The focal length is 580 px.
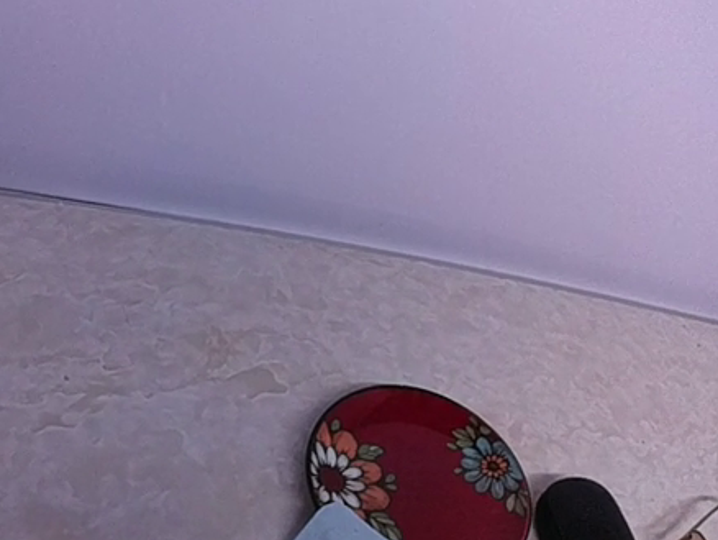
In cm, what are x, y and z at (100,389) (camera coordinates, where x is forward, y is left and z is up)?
(35.4, 17.2, -7.9)

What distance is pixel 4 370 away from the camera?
336 millimetres

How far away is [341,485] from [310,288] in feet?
0.684

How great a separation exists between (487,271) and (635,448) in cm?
26.7

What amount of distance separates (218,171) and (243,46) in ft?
0.422

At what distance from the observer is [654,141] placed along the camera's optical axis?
594 mm

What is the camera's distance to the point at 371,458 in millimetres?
372

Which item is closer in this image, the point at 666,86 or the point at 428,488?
the point at 428,488

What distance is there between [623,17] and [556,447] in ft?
1.348

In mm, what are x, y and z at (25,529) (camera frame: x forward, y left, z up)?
(257, 181, -141)

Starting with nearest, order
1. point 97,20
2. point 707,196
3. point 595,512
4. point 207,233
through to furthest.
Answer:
point 595,512
point 97,20
point 207,233
point 707,196

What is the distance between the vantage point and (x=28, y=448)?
0.298 meters

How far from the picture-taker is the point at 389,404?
1.334 ft

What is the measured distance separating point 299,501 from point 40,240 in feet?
1.041

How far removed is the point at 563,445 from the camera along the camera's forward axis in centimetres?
45.0

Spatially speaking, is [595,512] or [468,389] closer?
[595,512]

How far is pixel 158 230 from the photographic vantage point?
513 millimetres

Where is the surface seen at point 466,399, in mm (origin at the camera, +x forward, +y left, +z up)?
(459, -88, -104)

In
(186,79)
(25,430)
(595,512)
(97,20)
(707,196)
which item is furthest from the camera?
(707,196)

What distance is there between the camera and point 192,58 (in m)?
0.474

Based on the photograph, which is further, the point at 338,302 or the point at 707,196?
the point at 707,196

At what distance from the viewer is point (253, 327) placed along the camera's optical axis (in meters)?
0.451

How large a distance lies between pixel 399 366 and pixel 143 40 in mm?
355
